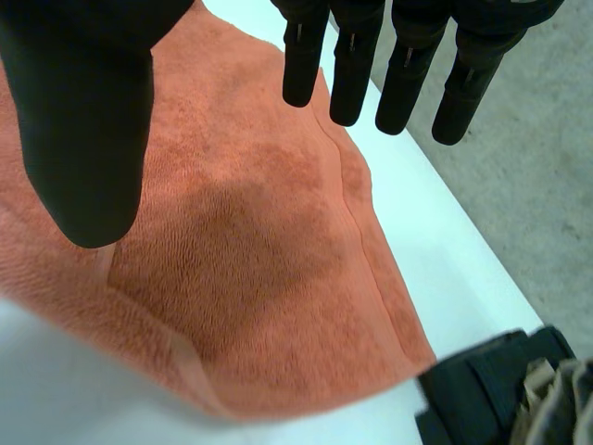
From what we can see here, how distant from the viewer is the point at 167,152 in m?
0.242

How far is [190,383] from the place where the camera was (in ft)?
0.593

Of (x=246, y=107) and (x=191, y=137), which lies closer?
(x=191, y=137)

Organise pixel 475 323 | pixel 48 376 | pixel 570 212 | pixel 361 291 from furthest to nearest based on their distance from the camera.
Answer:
pixel 570 212, pixel 475 323, pixel 361 291, pixel 48 376

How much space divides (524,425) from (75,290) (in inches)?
11.97

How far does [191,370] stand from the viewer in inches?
7.25

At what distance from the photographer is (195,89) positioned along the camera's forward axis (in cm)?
29.2

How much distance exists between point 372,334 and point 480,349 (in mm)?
114

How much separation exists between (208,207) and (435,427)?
232 millimetres

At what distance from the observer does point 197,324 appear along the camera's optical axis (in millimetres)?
198

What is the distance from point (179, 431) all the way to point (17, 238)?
11.7 cm

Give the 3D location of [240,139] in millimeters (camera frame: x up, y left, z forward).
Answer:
(64, 42, 292)

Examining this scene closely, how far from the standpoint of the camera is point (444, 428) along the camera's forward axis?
0.270m

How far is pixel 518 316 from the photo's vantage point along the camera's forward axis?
526mm

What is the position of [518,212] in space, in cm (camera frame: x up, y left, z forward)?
(1.1, -35.6, 57.3)

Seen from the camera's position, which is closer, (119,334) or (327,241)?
(119,334)

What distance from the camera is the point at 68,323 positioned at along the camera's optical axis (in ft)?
0.530

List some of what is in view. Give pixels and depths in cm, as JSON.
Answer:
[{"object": "dark clothes", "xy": [491, 389], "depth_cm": 27.3}, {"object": "towel", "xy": [268, 278], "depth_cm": 24.6}]
